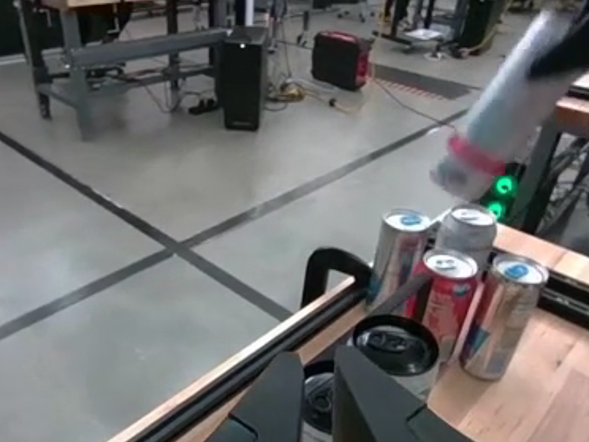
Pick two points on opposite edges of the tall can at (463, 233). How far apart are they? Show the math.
Real size: about 5.8 cm
Opposite edges: (441, 226), (492, 243)
Apparent size = sqrt((492 - 441)^2 + (243 - 226)^2) = 54 px
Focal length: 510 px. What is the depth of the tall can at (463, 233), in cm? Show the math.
Depth = focal length * real size / apparent size = 510 * 5.8 / 54 = 54.8 cm
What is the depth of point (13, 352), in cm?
174.7
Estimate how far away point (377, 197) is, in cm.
288.7
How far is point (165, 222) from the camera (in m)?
2.543
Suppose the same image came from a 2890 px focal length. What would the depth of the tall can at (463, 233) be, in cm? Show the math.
Depth = focal length * real size / apparent size = 2890 * 5.8 / 54 = 310.4 cm
